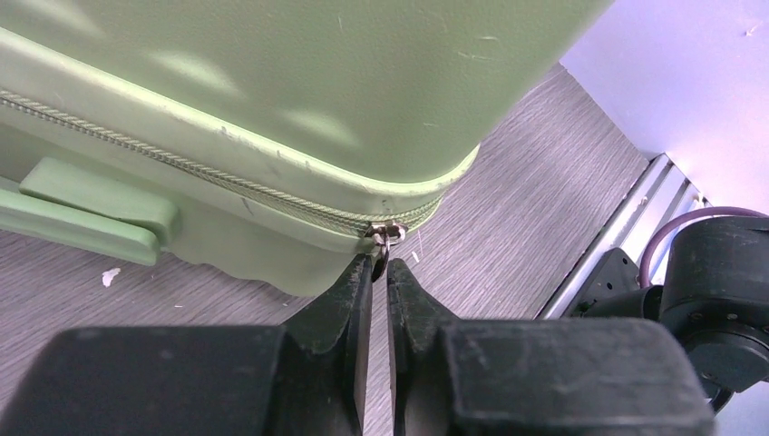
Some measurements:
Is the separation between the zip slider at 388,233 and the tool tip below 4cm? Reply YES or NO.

YES

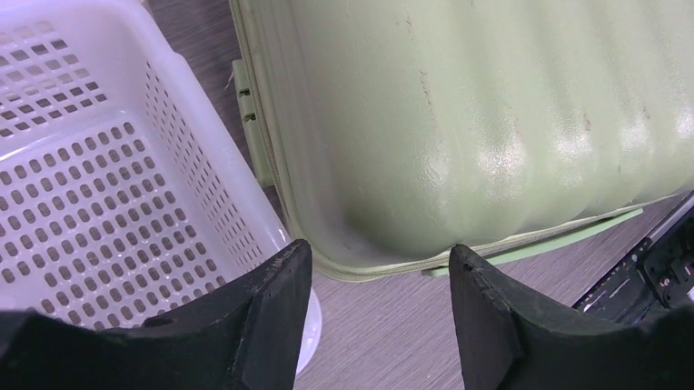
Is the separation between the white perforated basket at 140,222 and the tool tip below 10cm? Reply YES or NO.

NO

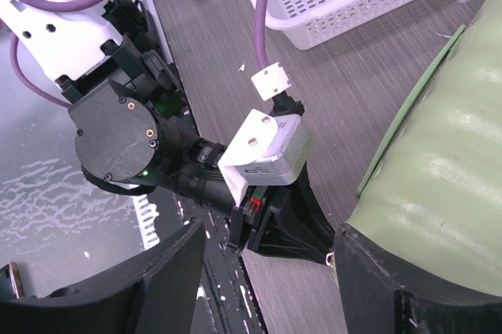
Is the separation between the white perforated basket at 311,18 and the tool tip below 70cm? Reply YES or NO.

YES

